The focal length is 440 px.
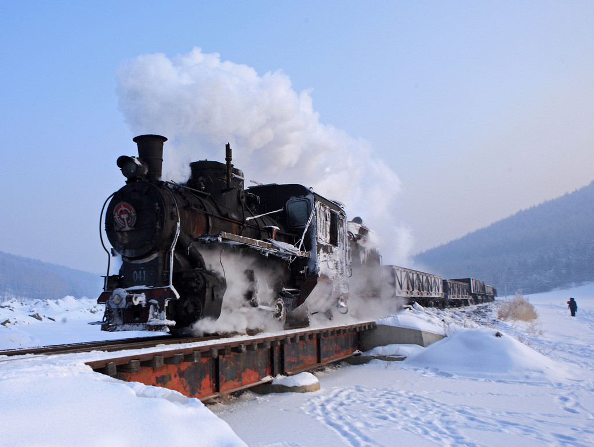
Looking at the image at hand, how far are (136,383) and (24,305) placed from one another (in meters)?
34.2

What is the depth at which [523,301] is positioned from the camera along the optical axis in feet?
90.6

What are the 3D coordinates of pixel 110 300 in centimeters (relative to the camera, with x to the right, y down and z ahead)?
(-279, 116, 662)

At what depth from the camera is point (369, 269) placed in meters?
16.6

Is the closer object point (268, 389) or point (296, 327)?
point (268, 389)

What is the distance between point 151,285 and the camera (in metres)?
6.91

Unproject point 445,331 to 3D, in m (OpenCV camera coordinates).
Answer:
(4.35, 3.16, 12.93)

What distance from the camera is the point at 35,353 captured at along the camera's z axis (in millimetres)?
5570

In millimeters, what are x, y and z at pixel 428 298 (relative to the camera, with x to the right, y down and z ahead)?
(7728, 4384, 26031)

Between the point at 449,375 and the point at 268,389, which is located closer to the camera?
the point at 268,389

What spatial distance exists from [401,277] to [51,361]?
17761 millimetres

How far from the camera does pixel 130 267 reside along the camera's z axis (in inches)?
282

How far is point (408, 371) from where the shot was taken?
33.2 feet

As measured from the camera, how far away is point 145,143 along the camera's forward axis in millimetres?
7605

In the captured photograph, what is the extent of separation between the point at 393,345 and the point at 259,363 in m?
5.81

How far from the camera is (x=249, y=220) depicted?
8836 millimetres

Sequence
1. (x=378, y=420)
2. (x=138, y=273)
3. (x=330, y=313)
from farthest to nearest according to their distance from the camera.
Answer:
(x=330, y=313), (x=138, y=273), (x=378, y=420)

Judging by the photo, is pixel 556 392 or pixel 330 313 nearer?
pixel 556 392

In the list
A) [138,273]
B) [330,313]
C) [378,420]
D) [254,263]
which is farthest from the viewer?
[330,313]

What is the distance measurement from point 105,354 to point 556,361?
10751 millimetres

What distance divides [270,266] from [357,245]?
6.53 meters

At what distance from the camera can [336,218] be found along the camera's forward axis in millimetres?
11711

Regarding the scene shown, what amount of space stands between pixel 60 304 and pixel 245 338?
94.6 feet
